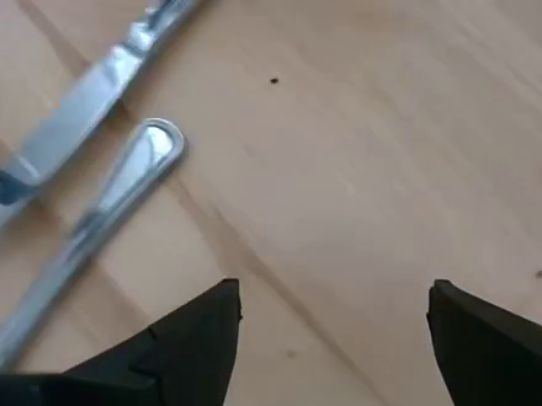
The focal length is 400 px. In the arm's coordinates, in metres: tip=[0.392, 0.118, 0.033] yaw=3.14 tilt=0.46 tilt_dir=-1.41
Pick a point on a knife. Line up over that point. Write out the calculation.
Knife: at (49, 135)
Going straight down, the gripper lands at: (334, 282)
Offset right in the image ≈ -0.112 m
Offset up in the image ≈ 0.057 m
Image right, in the arm's axes = (cos(yaw), sin(yaw)) = (cos(3.14), sin(3.14)) = (-1.000, 0.002)
Image up, in the arm's axes = (-sin(yaw), cos(yaw)) = (-0.002, -1.000)
Move = offset right * image right + offset up * image up = -0.112 * (-1.000, 0.002) + 0.057 * (-0.002, -1.000) = (0.112, -0.057) m
Goal = tip + move = (0.392, 0.118) + (0.112, -0.057) = (0.504, 0.061) m
Length of the move = sqrt(0.112^2 + (-0.057)^2) = 0.126 m
Lined up to begin with (within 0.02 m)? 0.126 >= 0.02, so no
